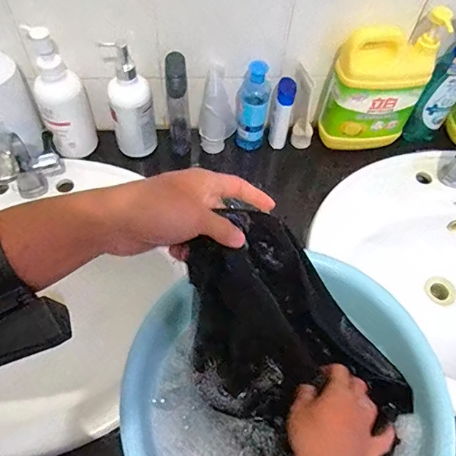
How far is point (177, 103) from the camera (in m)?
0.699
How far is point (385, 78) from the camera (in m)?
0.669
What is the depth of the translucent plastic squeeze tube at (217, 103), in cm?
73.0
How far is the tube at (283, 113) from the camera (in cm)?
74.5
